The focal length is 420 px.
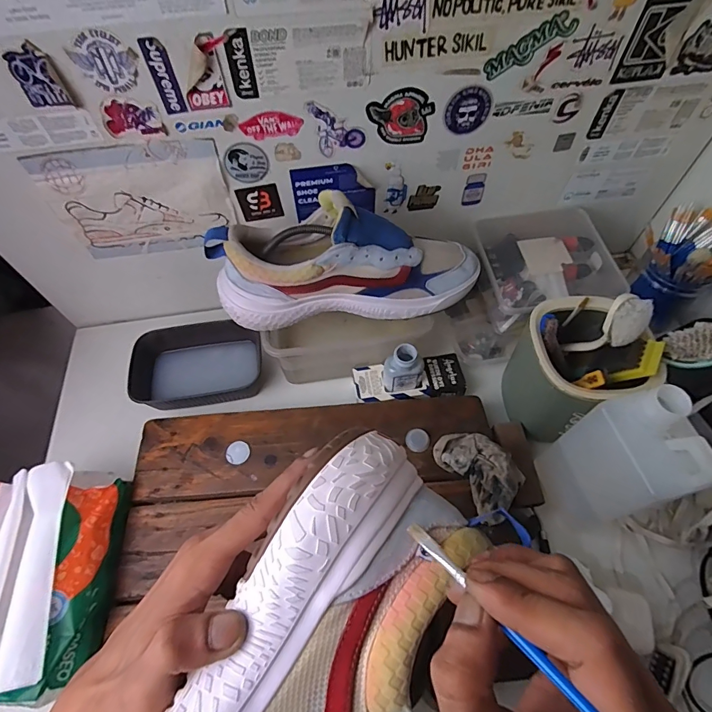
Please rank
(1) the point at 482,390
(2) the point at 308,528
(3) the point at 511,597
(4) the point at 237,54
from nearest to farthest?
(3) the point at 511,597 → (2) the point at 308,528 → (4) the point at 237,54 → (1) the point at 482,390

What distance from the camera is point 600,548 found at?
1.539 ft

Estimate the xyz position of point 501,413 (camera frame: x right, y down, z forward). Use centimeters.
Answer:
(19.1, 7.6, 55.1)

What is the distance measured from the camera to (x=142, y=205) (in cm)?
48.6

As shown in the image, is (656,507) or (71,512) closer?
(71,512)

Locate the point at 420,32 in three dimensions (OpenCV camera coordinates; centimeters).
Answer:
(5.9, -29.5, 38.2)

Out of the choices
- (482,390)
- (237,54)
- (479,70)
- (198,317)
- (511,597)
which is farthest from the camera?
(198,317)

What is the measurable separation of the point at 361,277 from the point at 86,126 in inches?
11.97

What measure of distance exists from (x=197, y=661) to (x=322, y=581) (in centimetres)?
6.3

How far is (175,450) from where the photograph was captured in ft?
1.633

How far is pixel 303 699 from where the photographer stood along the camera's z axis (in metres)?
0.193

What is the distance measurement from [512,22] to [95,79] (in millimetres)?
382

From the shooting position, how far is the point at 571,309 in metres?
0.463

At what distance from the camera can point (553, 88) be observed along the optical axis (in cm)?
44.4

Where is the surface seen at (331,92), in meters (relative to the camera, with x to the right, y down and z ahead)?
(-0.024, -0.260, 0.415)

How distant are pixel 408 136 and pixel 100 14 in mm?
295

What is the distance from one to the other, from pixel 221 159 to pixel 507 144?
329 millimetres

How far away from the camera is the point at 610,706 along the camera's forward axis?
136 millimetres

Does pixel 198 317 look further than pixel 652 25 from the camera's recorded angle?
Yes

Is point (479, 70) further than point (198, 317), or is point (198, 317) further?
point (198, 317)

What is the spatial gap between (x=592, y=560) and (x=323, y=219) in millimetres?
478

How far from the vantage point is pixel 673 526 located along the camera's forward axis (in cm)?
47.1

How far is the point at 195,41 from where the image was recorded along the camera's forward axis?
0.357m
